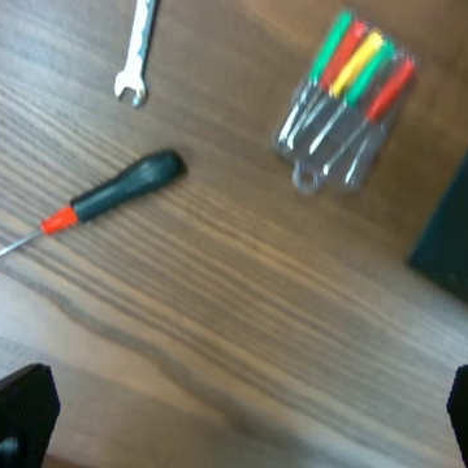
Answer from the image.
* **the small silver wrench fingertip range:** 24.2 cm
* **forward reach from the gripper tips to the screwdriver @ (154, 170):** 19.0 cm
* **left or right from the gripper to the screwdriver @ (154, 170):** left
